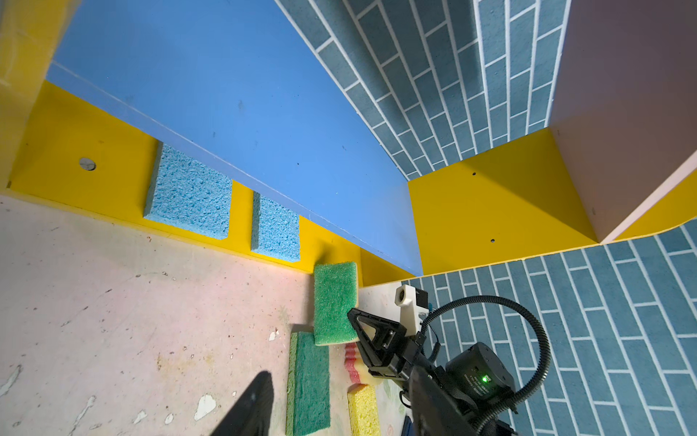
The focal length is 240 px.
Which side of the photo, top or bottom, should a crop start from so that the green-backed sponge at pixel (335, 277) disappears before the light blue sponge at pixel (190, 193)?

bottom

Is this statement true or false: the green-backed sponge at pixel (335, 277) is not to the left of the light blue sponge at pixel (190, 193)?

true

Between the light blue sponge at pixel (190, 193) and the green-backed sponge at pixel (335, 277), which would max() with key set to pixel x return, the light blue sponge at pixel (190, 193) or the green-backed sponge at pixel (335, 277)?

the green-backed sponge

Would the green-backed sponge at pixel (335, 277) need a longer hook than the light blue sponge at pixel (190, 193) to pull it in to the camera?

yes

